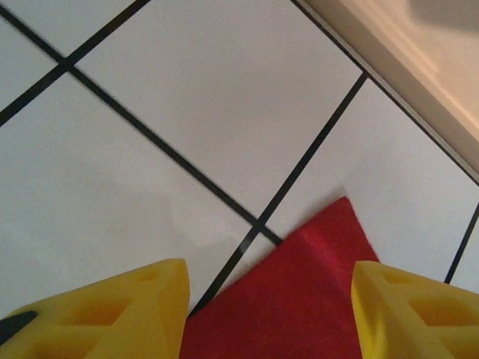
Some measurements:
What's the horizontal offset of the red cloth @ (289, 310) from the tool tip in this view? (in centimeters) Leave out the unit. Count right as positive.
0.8
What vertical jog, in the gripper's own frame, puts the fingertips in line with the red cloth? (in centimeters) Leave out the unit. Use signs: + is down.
5.1
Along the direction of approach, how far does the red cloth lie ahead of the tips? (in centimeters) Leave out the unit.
3.1
